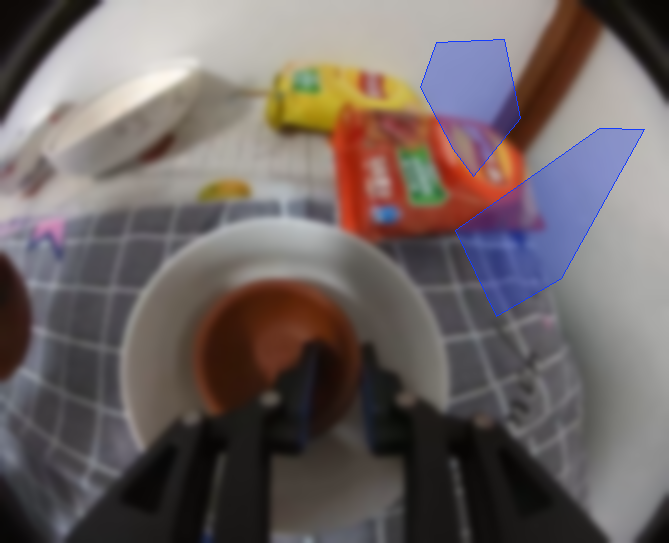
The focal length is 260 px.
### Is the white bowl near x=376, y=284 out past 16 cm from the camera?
no

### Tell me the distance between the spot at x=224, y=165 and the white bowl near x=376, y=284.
17.2 cm

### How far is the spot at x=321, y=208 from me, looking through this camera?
17.3 cm

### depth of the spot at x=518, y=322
16.7 cm

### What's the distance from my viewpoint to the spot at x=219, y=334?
9.9 cm

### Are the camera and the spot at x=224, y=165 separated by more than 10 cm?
yes

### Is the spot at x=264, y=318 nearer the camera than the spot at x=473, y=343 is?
yes

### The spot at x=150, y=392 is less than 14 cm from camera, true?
yes

